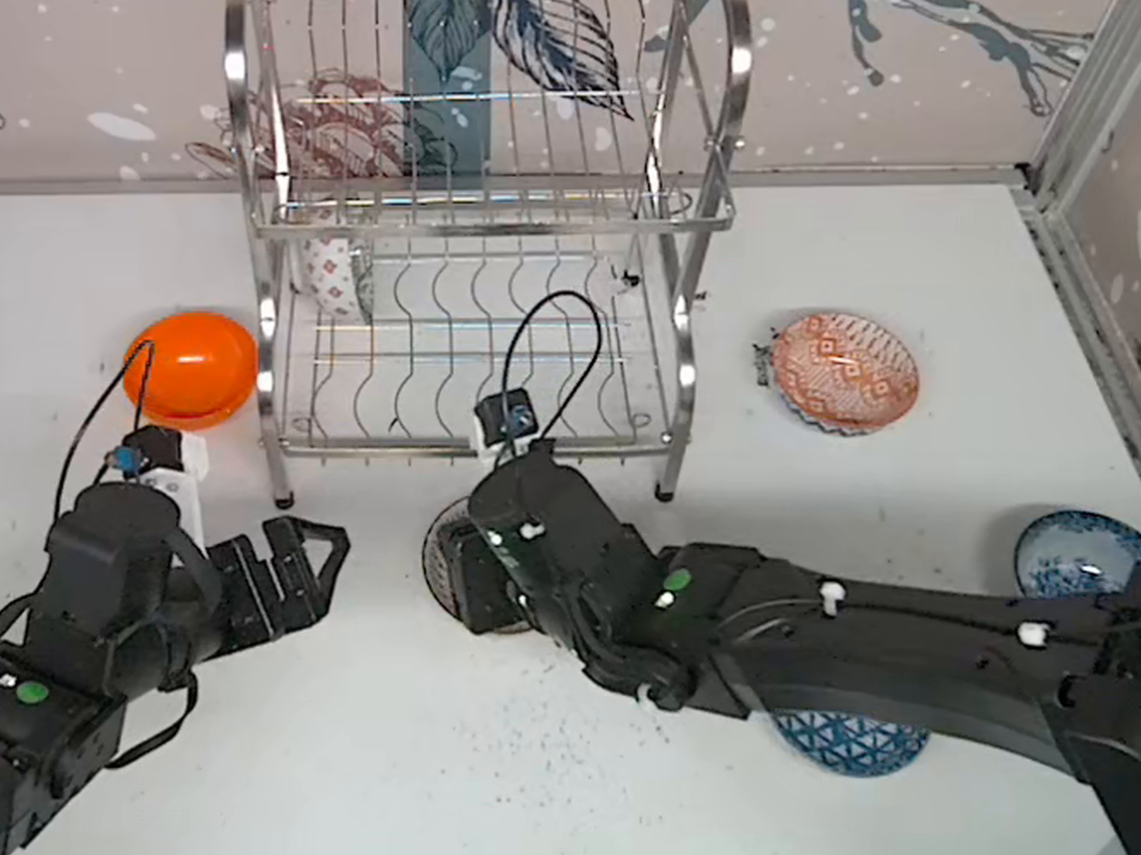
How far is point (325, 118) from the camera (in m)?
1.242
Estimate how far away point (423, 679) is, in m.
0.908
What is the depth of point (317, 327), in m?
1.092
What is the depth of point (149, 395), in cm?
102.8
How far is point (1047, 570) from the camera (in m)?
0.952
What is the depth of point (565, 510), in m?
0.663
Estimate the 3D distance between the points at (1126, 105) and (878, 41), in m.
0.242
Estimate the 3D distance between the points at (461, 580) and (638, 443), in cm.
26.4
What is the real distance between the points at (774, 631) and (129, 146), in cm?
86.4
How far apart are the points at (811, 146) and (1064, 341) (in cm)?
30.6
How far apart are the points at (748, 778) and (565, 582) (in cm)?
30.9
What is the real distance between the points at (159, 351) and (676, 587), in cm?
53.7
